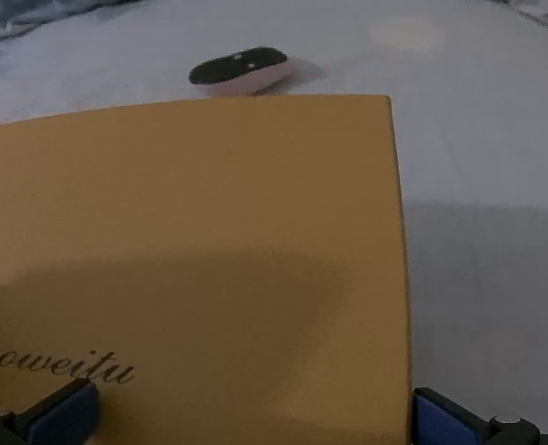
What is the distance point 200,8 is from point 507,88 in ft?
1.467

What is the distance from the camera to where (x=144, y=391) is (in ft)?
0.421

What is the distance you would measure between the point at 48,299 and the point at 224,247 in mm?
63

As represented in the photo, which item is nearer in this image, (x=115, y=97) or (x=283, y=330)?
(x=283, y=330)

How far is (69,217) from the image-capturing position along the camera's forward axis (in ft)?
0.541

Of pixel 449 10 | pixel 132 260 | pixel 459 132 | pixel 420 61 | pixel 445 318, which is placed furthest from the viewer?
pixel 449 10

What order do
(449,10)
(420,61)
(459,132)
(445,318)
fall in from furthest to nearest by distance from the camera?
(449,10), (420,61), (459,132), (445,318)

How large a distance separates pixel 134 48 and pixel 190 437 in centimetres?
60.0

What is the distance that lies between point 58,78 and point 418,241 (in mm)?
515

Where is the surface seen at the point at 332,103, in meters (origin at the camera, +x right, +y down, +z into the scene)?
(0.024, -0.049, 0.188)

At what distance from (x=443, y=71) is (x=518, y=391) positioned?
14.91 inches

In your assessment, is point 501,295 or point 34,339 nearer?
point 34,339

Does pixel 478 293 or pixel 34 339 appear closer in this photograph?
pixel 34 339

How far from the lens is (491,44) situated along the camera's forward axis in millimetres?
561

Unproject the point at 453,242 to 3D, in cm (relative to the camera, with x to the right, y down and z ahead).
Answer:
(15.0, 1.4, 37.5)

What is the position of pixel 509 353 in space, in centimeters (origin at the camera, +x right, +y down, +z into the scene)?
(17.6, 9.3, 31.1)

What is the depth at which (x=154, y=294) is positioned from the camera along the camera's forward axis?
145 mm

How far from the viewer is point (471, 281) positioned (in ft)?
1.152

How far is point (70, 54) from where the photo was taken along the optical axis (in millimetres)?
630

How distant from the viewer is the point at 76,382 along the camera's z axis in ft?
0.386

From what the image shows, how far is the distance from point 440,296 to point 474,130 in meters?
0.206

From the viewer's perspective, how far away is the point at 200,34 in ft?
2.003

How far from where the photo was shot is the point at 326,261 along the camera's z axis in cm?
14.7
